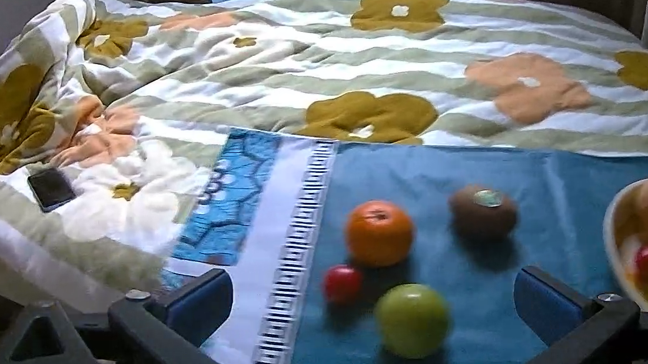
- Moving the bowl at (x=616, y=236) away from the photo's centre by pulling: which side is the puller on, right or left?
Options: left | right
- right
- Which thirds line could the blue cloth at (x=498, y=353) reach without crossing the centre of the frame: right or left?
Options: left | right
- right
- If the tomato at (x=342, y=284) were in the middle of the frame, which direction, left or right, would the camera turn to put the phone at (x=51, y=190) there instead?
Options: right | left
- left
- A curtain drawn across the picture starting from the right side would cover which first, the tomato at (x=342, y=284) or the phone at (x=51, y=190)?
Options: the phone | the tomato
- the tomato
